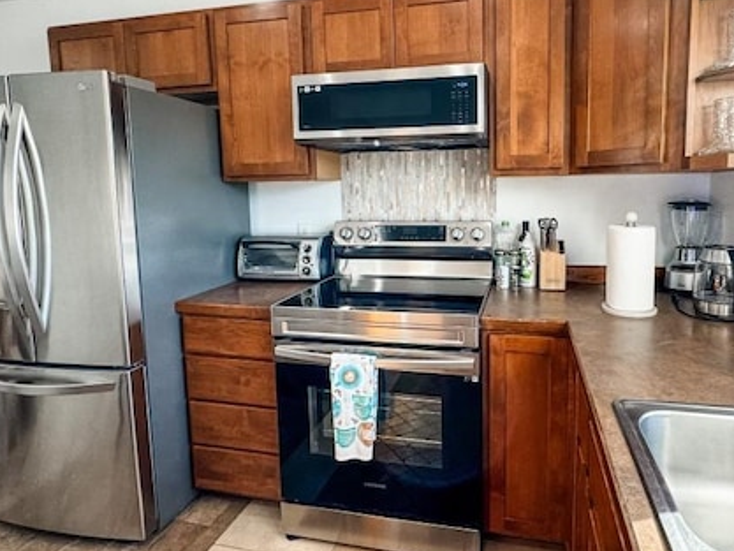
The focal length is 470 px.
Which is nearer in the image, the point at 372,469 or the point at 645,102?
the point at 645,102

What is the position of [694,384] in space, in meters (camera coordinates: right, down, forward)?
(0.75, 0.25, 1.00)

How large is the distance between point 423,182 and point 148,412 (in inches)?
58.6

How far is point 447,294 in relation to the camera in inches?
77.6

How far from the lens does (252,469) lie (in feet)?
6.89

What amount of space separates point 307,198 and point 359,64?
0.80 metres

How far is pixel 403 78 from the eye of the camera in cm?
172

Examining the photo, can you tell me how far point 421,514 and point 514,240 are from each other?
1.20 metres

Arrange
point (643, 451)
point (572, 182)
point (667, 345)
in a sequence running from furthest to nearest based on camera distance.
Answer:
point (572, 182) > point (667, 345) > point (643, 451)

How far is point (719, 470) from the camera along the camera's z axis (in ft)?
2.88

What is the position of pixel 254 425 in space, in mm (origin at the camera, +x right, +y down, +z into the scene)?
(-438, 598, 2059)

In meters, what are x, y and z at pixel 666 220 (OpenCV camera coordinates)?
(1.36, -0.25, 1.93)

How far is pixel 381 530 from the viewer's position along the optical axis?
1.84 m

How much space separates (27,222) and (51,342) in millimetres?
448

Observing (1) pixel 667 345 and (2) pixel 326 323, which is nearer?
(1) pixel 667 345

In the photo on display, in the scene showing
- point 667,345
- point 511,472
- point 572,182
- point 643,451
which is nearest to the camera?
point 643,451

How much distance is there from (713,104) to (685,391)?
890 millimetres

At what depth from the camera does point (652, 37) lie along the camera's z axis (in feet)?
4.40

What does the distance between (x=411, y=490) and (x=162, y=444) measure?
1004mm

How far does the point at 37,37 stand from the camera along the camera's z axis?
288 centimetres

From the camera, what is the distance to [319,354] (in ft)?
5.90

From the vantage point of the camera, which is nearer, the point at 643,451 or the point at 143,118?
the point at 643,451

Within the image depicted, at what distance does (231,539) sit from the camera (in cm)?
204
